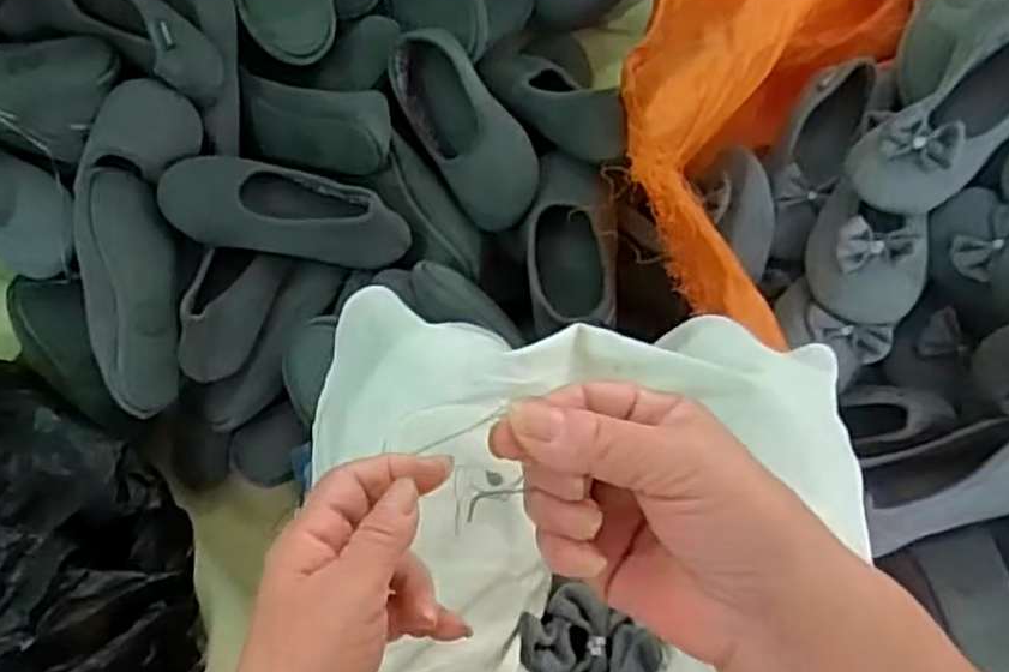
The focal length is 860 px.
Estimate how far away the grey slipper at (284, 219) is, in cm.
81.6
